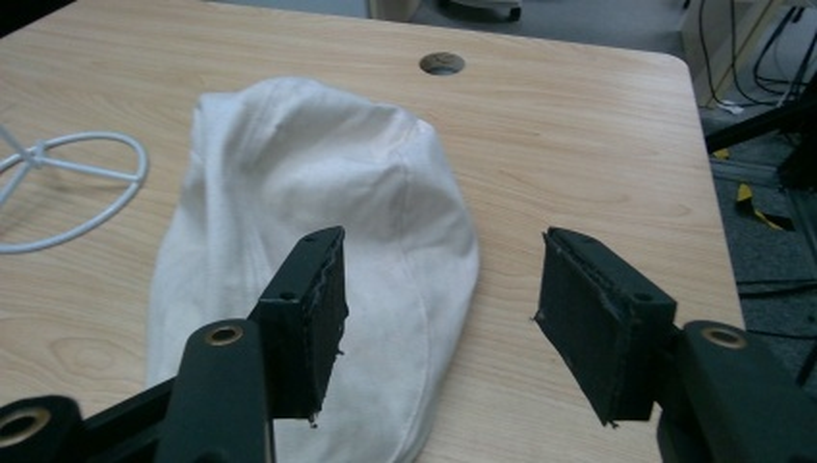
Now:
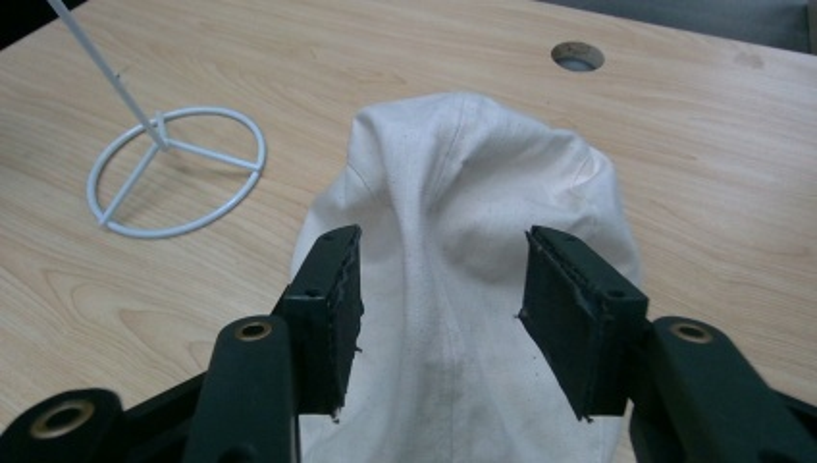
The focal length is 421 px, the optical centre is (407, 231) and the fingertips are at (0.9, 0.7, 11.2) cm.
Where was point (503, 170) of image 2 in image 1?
[330, 139]
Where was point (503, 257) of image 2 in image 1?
[327, 209]
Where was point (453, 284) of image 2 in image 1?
[282, 237]
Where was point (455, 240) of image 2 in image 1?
[280, 197]
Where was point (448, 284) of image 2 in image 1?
[274, 236]
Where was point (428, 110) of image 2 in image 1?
[246, 87]
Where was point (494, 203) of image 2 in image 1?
[315, 163]
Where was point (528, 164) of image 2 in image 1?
[355, 134]
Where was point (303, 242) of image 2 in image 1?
[171, 235]
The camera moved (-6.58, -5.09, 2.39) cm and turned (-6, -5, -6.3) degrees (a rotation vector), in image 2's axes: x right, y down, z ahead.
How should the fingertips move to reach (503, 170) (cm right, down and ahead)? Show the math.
Match in image 1: (330, 139)
Lens distortion: small
Without the rotation = (330, 139) rotated by (6, 5, 6.3) degrees = (379, 87)
Shift in x = 379 - 503 = -124 px
Pixels from centre = 379 - 407 = -28 px
Depth = (focal length * move right - pixels from centre * move ahead) / shift = (421 * (-6.58) - (-28) * 2.39) / (-124) = (-2770.18 - (-66.92)) / (-124) = -2703.26 / (-124) = 21.8 cm
Right of the camera = (x - centre x) * depth / focal length = (503 - 407) * 21.8 / 421 = 5.0 cm
Down from the camera = (y - centre y) * depth / focal length = (170 - 231) * 21.8 / 421 = -3.2 cm
Offset = (right, down, depth) - fingertips = (5.0, -3.2, 21.8) - (0.9, 0.7, 11.2) = (4.1, -3.9, 10.6) cm
Would closing now pinch that exact spot? no
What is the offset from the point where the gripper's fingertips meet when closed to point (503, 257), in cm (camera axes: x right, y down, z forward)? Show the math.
Match in image 1: (327, 209)
Lens distortion: small
Without the rotation = (327, 209) rotated by (6, 5, 6.3) degrees = (369, 158)
Shift in x = 369 - 503 = -134 px
Pixels from centre = 369 - 407 = -38 px
Depth = (focal length * move right - pixels from centre * move ahead) / shift = (421 * (-6.58) - (-38) * 2.39) / (-134) = (-2770.18 - (-90.82)) / (-134) = -2679.36 / (-134) = 20.0 cm
Right of the camera = (x - centre x) * depth / focal length = (503 - 407) * 20.0 / 421 = 4.6 cm
Down from the camera = (y - centre y) * depth / focal length = (257 - 231) * 20.0 / 421 = 1.2 cm
Offset = (right, down, depth) - fingertips = (4.6, 1.2, 20.0) - (0.9, 0.7, 11.2) = (3.7, 0.5, 8.8) cm
Would closing now pinch that exact spot? no
